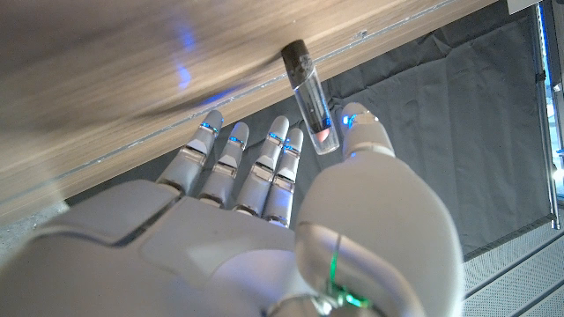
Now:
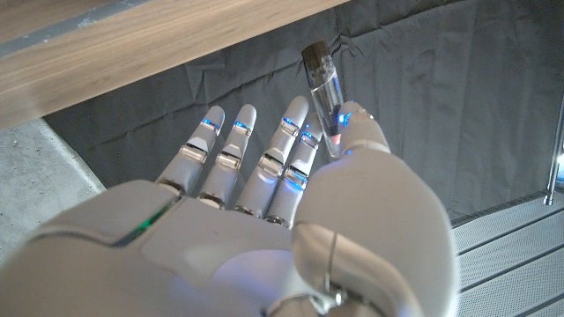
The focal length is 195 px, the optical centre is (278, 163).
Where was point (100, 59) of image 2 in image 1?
[133, 157]
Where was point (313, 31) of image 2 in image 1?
hidden
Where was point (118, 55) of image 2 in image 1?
[149, 151]
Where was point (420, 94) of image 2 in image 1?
[411, 138]
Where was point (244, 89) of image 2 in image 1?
[251, 151]
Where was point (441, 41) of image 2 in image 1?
[421, 93]
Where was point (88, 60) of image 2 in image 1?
[124, 160]
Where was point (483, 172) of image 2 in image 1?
[485, 202]
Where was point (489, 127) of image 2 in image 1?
[480, 160]
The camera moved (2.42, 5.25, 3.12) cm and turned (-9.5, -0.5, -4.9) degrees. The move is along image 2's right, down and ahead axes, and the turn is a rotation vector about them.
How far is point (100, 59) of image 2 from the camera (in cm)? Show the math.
Match in image 1: (133, 157)
Lens distortion: small, but non-square pixels can throw off triangulation
Estimated depth ~ 26.0 cm
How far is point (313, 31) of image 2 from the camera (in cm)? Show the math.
Match in image 1: hidden, so can't triangulate
Estimated depth ~ 50.4 cm
